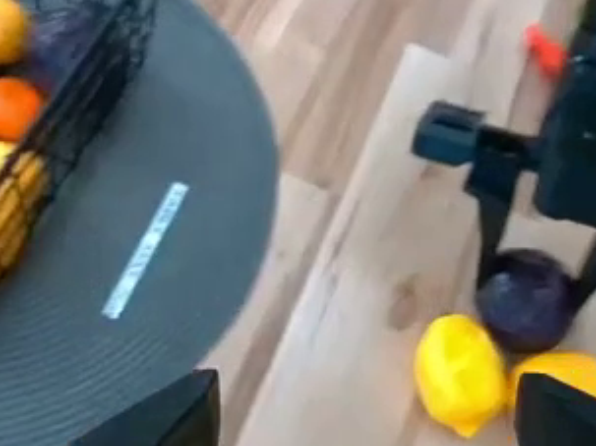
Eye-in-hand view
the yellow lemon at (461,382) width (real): 2 inches
